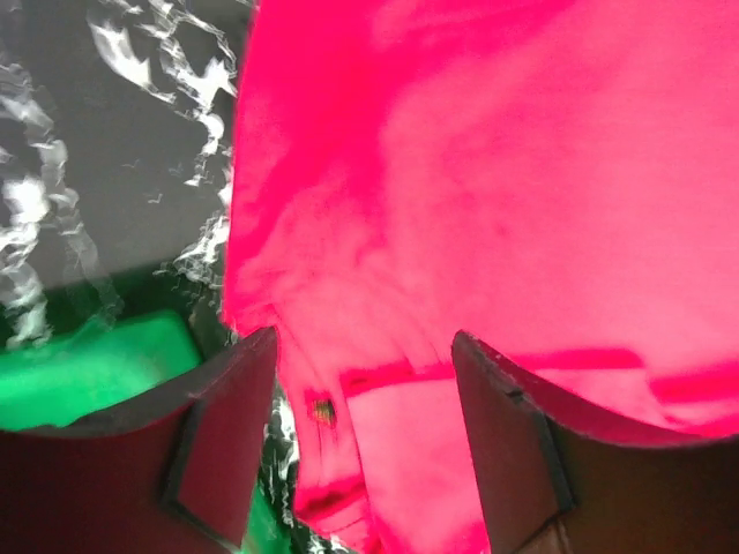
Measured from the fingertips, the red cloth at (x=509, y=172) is 114 mm away.
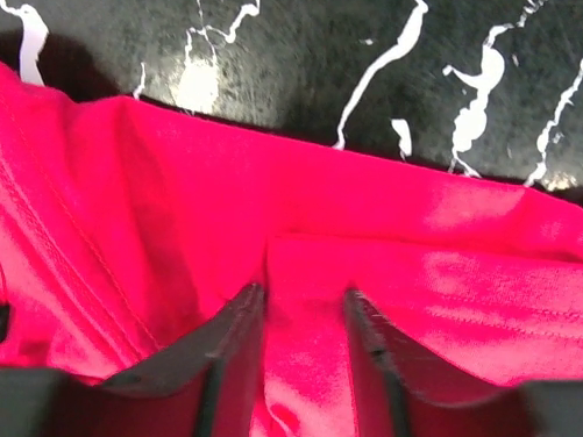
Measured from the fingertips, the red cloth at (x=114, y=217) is 65 mm away.
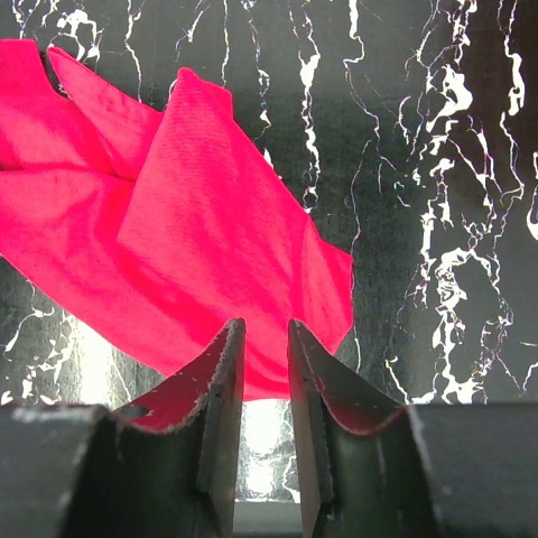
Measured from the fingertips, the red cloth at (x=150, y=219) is 196 mm away.
